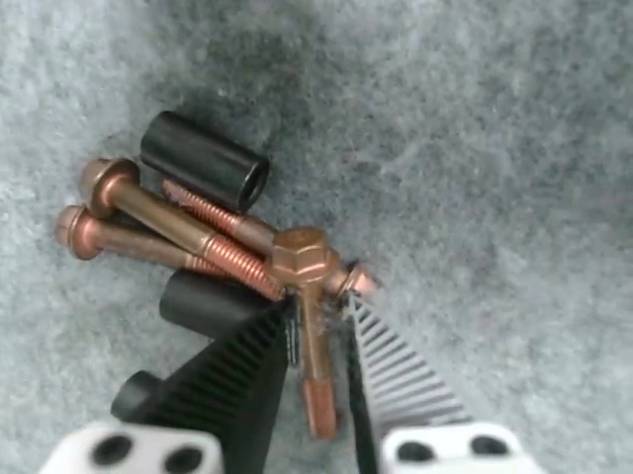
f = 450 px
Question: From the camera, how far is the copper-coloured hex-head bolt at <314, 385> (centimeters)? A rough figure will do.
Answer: Estimated at 13 cm.

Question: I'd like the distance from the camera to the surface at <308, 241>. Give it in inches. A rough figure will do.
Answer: I'd estimate 4 in.

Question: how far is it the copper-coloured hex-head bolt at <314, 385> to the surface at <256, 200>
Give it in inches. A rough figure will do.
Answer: 2 in

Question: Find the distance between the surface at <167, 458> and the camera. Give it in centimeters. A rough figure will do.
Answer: The surface at <167, 458> sits about 7 cm away.

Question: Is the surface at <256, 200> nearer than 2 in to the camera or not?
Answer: No.

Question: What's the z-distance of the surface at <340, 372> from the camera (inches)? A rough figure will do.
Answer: That's 5 in.

